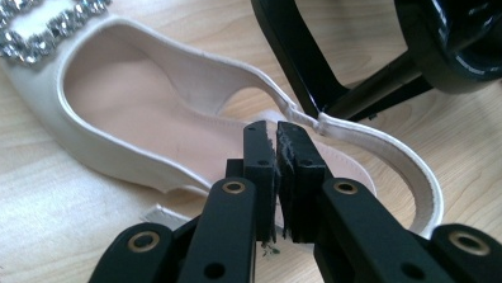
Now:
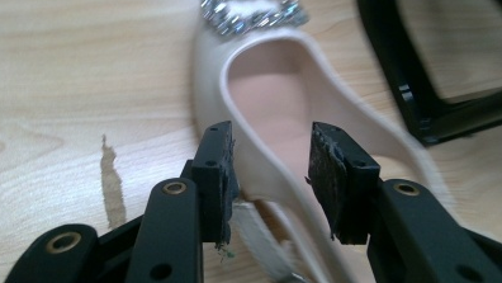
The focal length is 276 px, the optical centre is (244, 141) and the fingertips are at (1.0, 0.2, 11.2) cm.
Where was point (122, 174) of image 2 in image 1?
out of view
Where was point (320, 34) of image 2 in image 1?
[214, 35]
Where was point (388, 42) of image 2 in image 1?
[284, 36]
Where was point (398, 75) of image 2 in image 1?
[297, 67]
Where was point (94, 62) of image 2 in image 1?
out of view
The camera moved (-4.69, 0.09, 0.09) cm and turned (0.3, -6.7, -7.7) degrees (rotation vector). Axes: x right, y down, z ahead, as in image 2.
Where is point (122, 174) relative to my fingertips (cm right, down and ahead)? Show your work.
Match in image 1: out of view, so can't triangulate
Depth by eye ≈ 14.5 cm
Right of the camera = (x - centre x) · depth / focal length = (122 - 244) · 14.5 / 276 = -6.4 cm
Down from the camera = (y - centre y) · depth / focal length = (174 - 141) · 14.5 / 276 = 1.7 cm
Offset = (right, down, depth) - fingertips = (-6.4, 1.7, 14.5) - (1.0, 0.2, 11.2) = (-7.4, 1.5, 3.3) cm
Between the fingers? no
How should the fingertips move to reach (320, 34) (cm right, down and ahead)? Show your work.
Match in image 1: (214, 35)
Lens distortion: small
With the camera's turn undone = (214, 35) rotated by (-0.3, 6.7, 7.7) degrees = (261, 36)
Shift in x = 261 - 320 = -59 px
Pixels from centre = 261 - 244 = 17 px
Depth = (focal length · move right - pixels from centre · move ahead) / shift = (276 · (-4.69) - 17 · 0.09) / (-59) = (-1294.44 - 1.53) / (-59) = -1295.97 / (-59) = 22.0 cm
Right of the camera = (x - centre x) · depth / focal length = (320 - 244) · 22.0 / 276 = 6.1 cm
Down from the camera = (y - centre y) · depth / focal length = (34 - 141) · 22.0 / 276 = -8.5 cm
Offset = (right, down, depth) - fingertips = (6.1, -8.5, 22.0) - (1.0, 0.2, 11.2) = (5.1, -8.7, 10.8) cm
Between the fingers? no
